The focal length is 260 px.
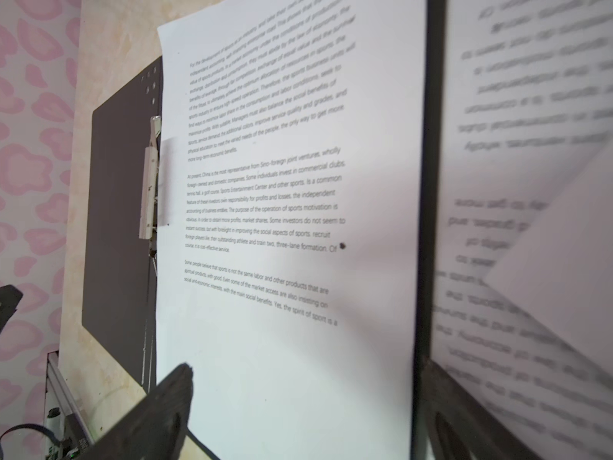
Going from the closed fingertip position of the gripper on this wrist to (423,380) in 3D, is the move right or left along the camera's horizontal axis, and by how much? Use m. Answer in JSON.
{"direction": "right", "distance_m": 0.043}

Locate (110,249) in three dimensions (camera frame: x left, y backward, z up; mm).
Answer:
(246, -321, -23)

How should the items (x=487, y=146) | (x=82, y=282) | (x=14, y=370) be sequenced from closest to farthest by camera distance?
1. (x=487, y=146)
2. (x=82, y=282)
3. (x=14, y=370)

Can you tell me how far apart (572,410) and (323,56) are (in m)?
0.16

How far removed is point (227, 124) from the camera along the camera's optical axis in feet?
0.59

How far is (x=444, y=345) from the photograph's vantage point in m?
0.09

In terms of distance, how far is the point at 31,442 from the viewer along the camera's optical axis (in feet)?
1.72

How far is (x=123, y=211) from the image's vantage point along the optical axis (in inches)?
11.76

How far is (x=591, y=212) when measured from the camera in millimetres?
73

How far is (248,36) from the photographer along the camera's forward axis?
16.9 cm

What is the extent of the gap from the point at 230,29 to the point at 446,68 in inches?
6.10

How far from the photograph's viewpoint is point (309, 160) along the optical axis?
0.439 ft

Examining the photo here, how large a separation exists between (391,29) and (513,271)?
0.10 metres

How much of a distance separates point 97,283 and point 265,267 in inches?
12.91

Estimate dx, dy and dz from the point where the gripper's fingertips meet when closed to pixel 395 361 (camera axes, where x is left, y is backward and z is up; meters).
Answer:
(-0.038, -0.010, 0.001)

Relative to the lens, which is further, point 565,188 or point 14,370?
point 14,370

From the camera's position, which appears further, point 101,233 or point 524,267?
point 101,233

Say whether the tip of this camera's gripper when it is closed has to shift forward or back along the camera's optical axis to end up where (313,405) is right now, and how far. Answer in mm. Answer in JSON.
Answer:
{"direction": "forward", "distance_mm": 32}

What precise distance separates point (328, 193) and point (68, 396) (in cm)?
58.2

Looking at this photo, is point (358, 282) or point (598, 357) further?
point (358, 282)

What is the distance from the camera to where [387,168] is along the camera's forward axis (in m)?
0.11

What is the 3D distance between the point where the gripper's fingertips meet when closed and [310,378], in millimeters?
39

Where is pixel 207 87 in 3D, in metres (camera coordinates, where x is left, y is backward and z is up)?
(0.076, -0.195, 0.101)

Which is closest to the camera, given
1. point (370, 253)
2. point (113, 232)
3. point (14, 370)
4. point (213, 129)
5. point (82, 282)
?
point (370, 253)

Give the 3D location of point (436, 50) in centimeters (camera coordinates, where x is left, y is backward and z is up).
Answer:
(-5.0, -10.0, 6.5)

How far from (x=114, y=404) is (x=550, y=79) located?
43.9 centimetres

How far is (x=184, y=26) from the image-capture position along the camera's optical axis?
0.22 m
